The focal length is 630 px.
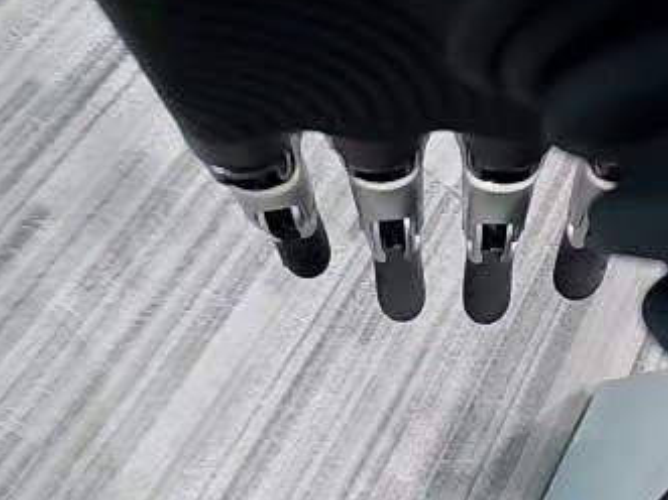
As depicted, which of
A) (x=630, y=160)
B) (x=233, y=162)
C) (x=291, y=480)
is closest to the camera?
(x=630, y=160)

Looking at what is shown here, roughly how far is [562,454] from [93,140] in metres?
0.530

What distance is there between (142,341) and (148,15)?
20.41 inches

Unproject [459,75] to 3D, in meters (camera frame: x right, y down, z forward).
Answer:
(0.014, -0.019, 0.074)

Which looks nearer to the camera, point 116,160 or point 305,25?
point 305,25

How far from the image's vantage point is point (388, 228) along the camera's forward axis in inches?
6.54

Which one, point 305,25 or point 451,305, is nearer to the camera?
point 305,25

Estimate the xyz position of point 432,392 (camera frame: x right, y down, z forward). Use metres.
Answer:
(0.096, 0.140, 0.612)

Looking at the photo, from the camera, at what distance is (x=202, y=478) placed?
54.4 cm

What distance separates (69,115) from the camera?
0.599 m

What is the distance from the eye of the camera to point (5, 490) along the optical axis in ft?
1.705

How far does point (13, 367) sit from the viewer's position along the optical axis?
1.782 feet

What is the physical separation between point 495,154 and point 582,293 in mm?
63

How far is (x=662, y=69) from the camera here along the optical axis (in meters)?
0.052

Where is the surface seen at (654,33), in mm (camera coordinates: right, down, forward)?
(26, -17, 51)

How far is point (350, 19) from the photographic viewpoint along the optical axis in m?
0.073

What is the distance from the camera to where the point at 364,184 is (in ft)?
0.500

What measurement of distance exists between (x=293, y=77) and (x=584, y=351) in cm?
67.3

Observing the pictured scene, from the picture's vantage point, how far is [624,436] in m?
0.529

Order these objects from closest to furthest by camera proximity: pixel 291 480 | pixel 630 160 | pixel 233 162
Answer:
pixel 630 160 < pixel 233 162 < pixel 291 480

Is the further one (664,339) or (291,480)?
(291,480)

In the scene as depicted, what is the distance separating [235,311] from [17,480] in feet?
0.695

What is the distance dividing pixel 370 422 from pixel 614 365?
0.307m
